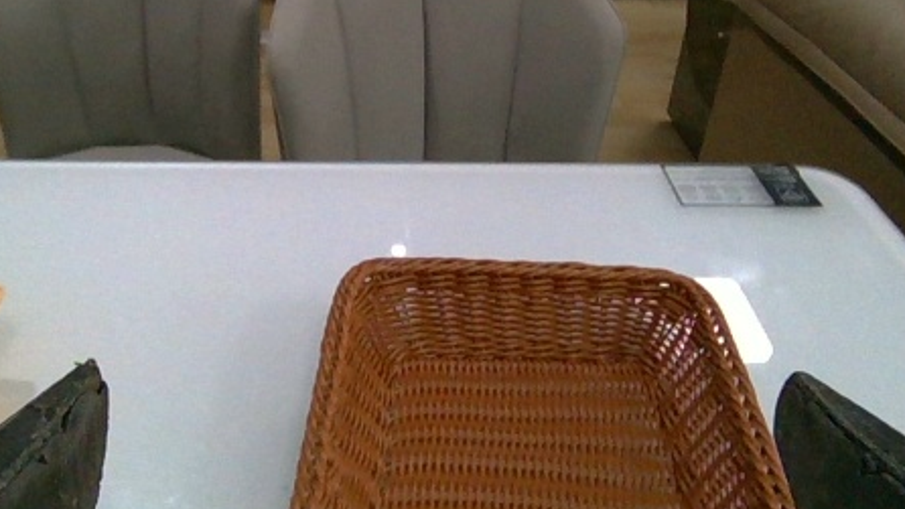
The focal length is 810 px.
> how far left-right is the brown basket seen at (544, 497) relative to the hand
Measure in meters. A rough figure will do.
right: 0.09 meters
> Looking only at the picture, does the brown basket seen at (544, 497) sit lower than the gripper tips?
yes
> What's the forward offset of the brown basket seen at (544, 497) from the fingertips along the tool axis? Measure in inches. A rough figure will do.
10 inches
